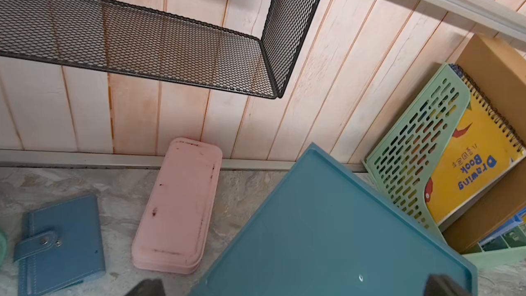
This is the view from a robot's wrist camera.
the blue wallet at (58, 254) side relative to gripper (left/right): left
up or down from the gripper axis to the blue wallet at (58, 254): down
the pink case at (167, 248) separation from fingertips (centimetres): 32.9
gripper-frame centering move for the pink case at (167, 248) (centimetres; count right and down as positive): (-16.5, 20.6)
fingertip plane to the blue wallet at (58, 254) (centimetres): 16.7
